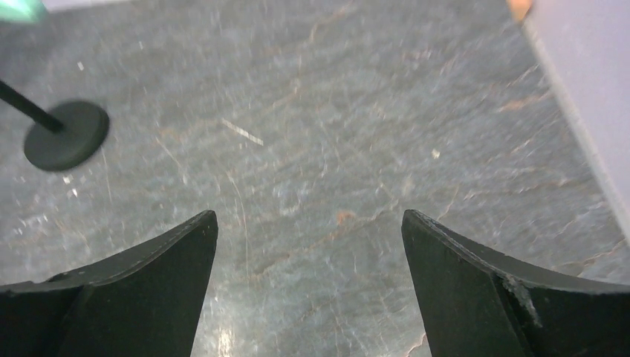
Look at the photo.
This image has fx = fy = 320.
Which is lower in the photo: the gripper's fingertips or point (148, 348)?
Point (148, 348).
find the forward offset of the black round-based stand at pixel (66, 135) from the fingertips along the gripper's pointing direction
8.8 inches.
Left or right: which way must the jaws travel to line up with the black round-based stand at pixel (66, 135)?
Left.
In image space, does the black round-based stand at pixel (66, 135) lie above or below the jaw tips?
Above.
